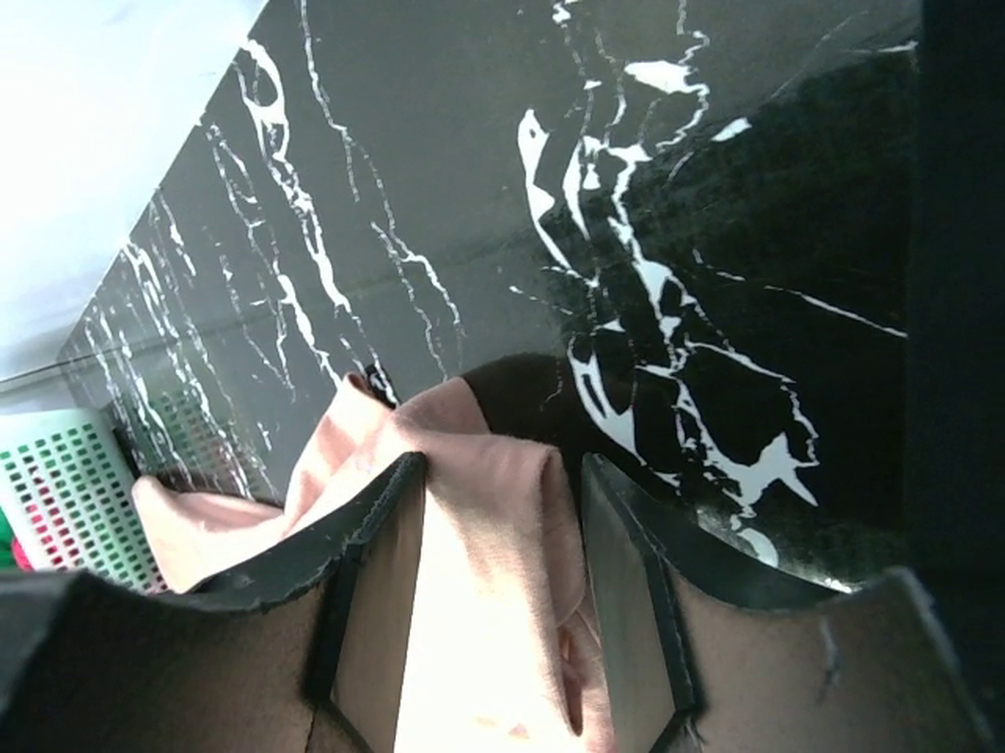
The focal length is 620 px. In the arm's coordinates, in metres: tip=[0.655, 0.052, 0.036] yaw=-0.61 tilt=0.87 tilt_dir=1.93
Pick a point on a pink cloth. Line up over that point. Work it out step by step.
Pink cloth: pixel (504, 670)
Where the gripper would land: (501, 463)
Offset right in the picture: about 0.013 m
Offset up in the picture: about -0.048 m
Picture right, in the arm's axes = (cos(yaw), sin(yaw)) = (cos(-0.61), sin(-0.61)) = (0.820, -0.573)
Picture up, in the arm's axes = (-sin(yaw), cos(yaw)) = (0.573, 0.820)
Move = offset right * picture right + offset up * picture up = 0.013 * (0.820, -0.573) + (-0.048) * (0.573, 0.820) = (-0.017, -0.047) m
Goal = tip + move = (0.655, 0.052) + (-0.017, -0.047) = (0.638, 0.005) m
Distance to move = sqrt((-0.017)^2 + (-0.047)^2) = 0.050 m
Lined up before moving (within 0.02 m)? 0.050 >= 0.02, so no
